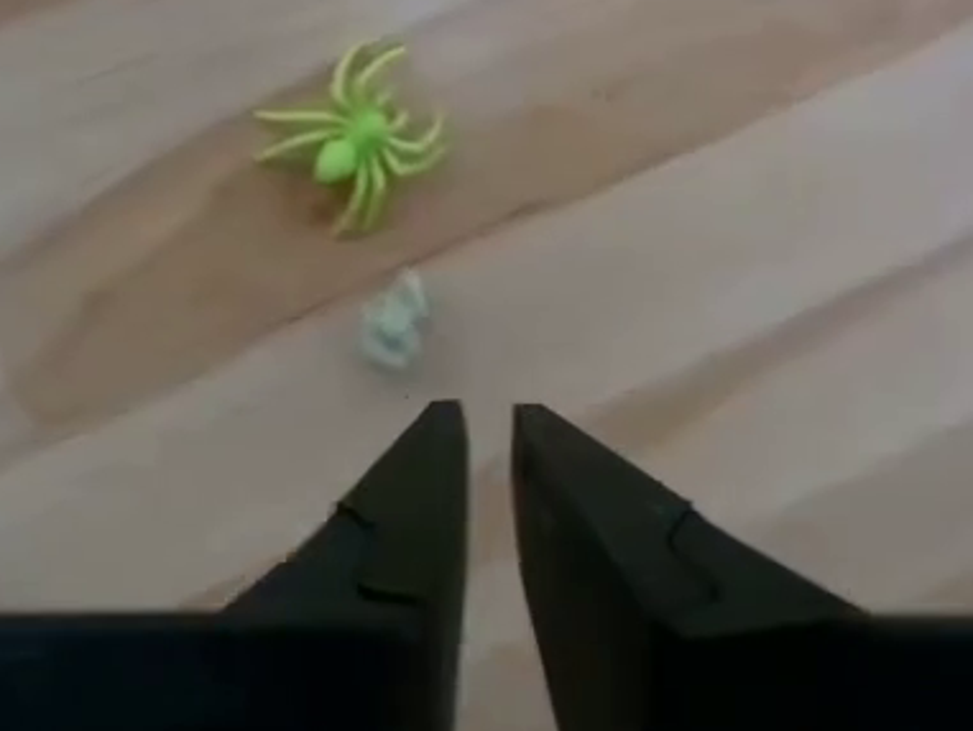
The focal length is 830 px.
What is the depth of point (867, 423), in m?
0.189
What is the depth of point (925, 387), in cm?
18.9
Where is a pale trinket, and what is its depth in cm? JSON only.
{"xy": [397, 320], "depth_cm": 16.0}
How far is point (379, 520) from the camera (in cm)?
7.1
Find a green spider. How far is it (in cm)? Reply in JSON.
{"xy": [353, 139], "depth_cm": 14.7}
